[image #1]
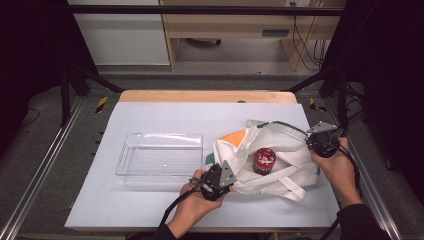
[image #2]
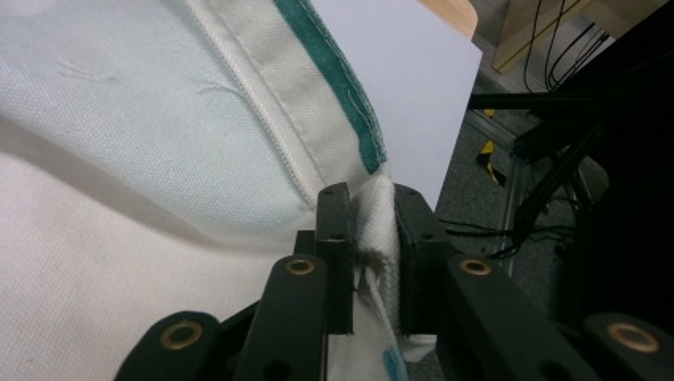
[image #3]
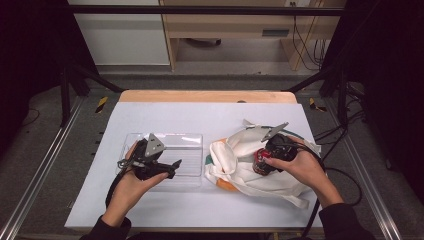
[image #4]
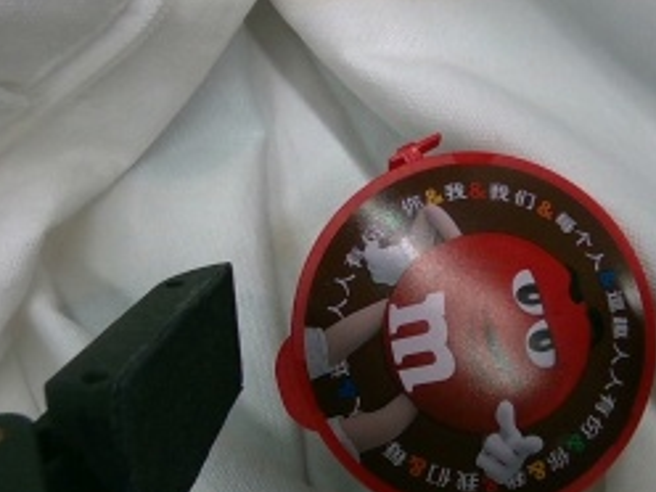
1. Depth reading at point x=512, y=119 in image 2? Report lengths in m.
around 1.25 metres
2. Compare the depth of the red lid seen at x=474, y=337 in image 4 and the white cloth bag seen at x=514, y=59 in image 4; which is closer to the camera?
the red lid
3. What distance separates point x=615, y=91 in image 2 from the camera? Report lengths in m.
around 0.92 metres
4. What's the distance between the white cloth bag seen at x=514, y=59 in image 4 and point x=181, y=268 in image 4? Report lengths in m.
around 0.10 metres
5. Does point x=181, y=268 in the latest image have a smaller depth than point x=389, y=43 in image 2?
yes
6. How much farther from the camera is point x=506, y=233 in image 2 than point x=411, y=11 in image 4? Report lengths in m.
0.91 metres
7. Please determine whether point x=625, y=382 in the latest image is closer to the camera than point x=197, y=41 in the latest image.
yes
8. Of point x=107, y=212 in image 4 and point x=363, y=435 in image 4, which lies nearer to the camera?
point x=363, y=435 in image 4
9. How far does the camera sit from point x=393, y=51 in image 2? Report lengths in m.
around 0.25 metres
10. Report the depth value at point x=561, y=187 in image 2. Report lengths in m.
around 1.22 metres
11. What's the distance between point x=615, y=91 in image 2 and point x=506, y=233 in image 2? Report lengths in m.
around 0.48 metres
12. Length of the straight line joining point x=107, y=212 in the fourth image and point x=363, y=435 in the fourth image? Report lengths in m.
around 0.10 metres
